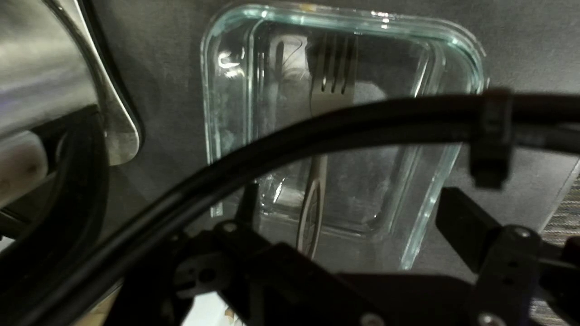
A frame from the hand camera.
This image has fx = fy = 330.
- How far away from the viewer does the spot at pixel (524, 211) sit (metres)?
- 0.222 metres
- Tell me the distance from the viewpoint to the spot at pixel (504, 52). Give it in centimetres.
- 18.1 centimetres
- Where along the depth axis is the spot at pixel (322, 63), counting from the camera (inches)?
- 8.0 inches
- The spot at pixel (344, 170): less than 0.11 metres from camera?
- no
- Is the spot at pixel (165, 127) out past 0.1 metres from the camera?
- yes
